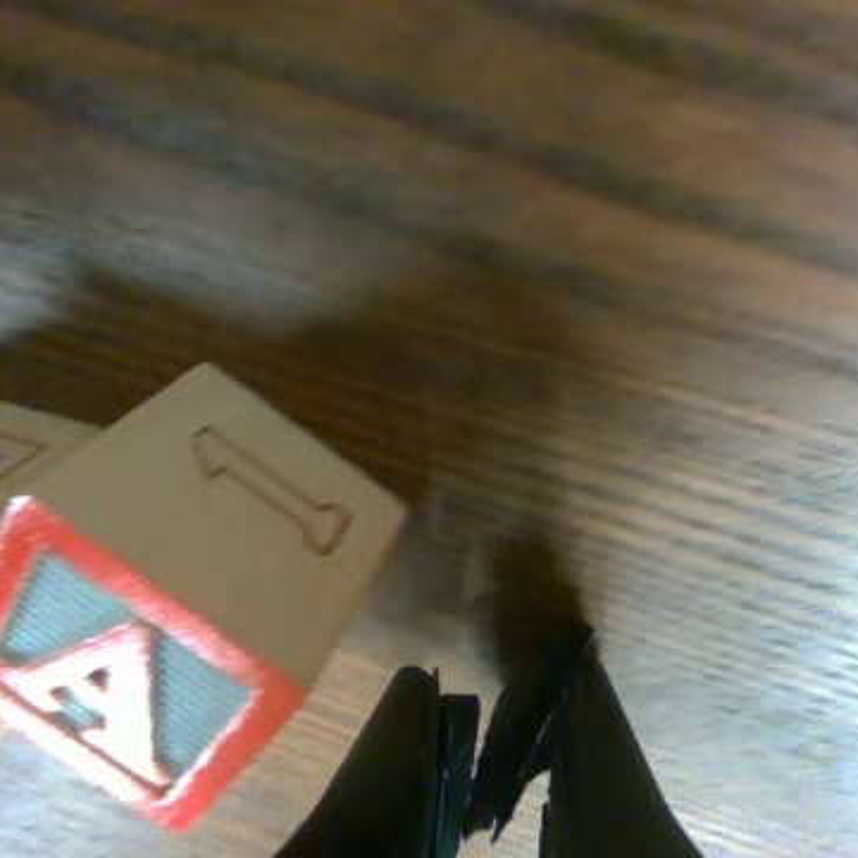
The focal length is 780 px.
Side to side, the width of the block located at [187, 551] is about 30 millimetres.
